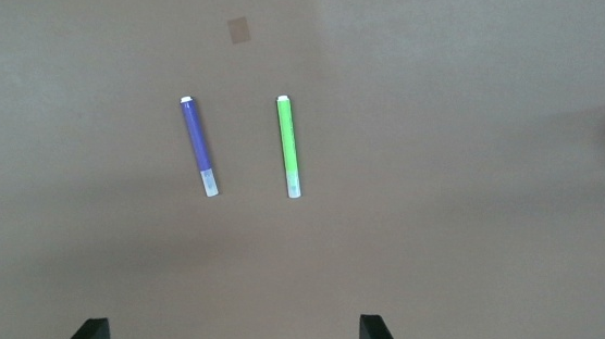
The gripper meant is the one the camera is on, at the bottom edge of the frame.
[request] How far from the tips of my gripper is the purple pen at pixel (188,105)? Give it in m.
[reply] 0.407 m
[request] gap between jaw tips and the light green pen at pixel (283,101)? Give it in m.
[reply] 0.396 m
